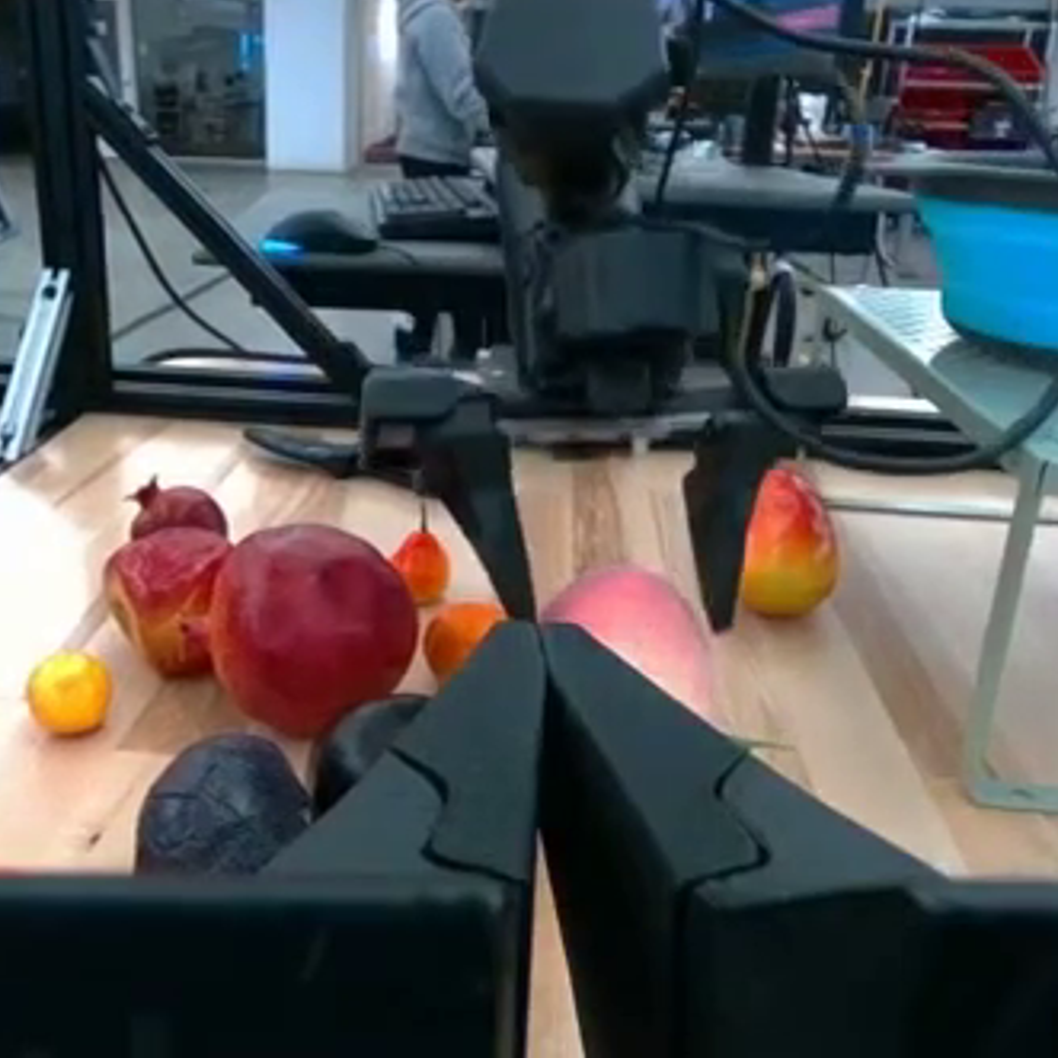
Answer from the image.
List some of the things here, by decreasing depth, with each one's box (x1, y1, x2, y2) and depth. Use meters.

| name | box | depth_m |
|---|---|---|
| small orange fruit | [26, 652, 112, 735] | 0.393 |
| dark avocado | [134, 735, 310, 876] | 0.288 |

